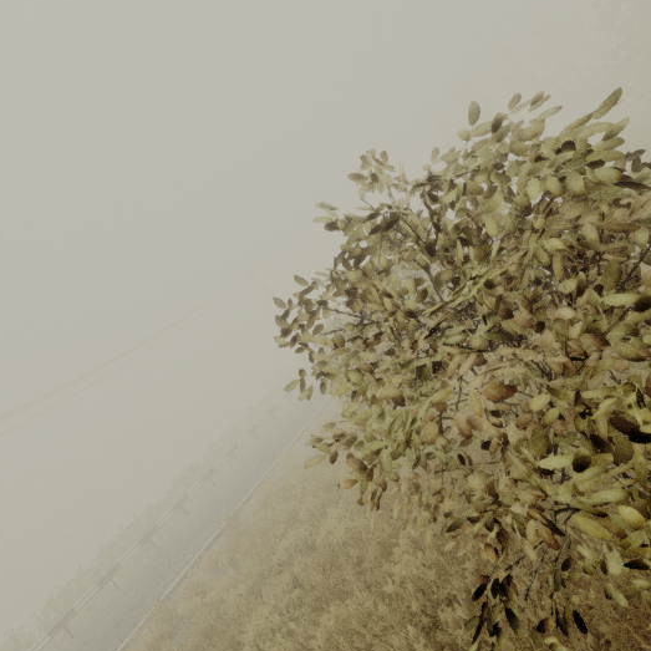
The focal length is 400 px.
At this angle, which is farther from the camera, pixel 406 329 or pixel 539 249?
pixel 406 329

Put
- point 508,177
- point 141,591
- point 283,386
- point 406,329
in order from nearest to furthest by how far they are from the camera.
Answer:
point 508,177 → point 406,329 → point 141,591 → point 283,386

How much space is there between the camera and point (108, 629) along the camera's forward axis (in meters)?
11.7

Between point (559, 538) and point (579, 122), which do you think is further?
point (559, 538)

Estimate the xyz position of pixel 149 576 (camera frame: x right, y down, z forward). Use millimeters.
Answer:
(-6044, 8625, 13586)

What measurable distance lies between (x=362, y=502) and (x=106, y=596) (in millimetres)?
21997

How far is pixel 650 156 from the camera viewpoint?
13305 millimetres

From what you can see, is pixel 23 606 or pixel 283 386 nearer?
pixel 283 386

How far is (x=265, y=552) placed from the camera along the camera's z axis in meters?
8.04

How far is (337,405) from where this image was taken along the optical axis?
9.21 metres

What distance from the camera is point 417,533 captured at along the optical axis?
4.96 m

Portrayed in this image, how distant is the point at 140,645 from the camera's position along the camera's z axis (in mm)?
9173

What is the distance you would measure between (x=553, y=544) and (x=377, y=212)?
6.44 feet

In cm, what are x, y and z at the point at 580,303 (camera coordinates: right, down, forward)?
(127, -11, 204)

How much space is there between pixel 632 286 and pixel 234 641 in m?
7.03

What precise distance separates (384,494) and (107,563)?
719 inches

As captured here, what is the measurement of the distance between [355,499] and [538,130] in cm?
618

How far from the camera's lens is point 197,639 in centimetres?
666

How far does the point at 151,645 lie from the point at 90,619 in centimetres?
1138

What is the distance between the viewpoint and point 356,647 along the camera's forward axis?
447cm

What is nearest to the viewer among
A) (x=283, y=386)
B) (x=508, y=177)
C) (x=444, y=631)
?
(x=508, y=177)

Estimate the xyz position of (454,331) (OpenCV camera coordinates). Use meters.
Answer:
(0.75, 0.04, 2.35)
